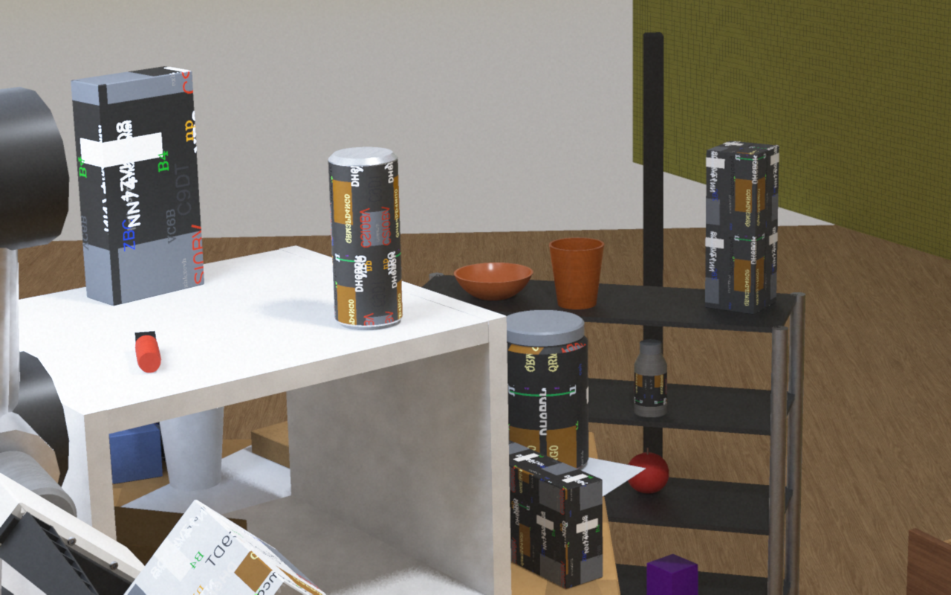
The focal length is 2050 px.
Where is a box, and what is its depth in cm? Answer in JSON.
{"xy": [138, 184], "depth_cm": 165.2}
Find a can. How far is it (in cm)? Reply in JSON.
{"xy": [365, 238], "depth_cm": 155.2}
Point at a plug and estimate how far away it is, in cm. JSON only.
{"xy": [147, 351], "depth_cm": 147.5}
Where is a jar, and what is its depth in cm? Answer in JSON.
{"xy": [548, 384], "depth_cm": 194.1}
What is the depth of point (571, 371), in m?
1.946
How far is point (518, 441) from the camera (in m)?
1.964
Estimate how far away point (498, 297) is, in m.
2.871
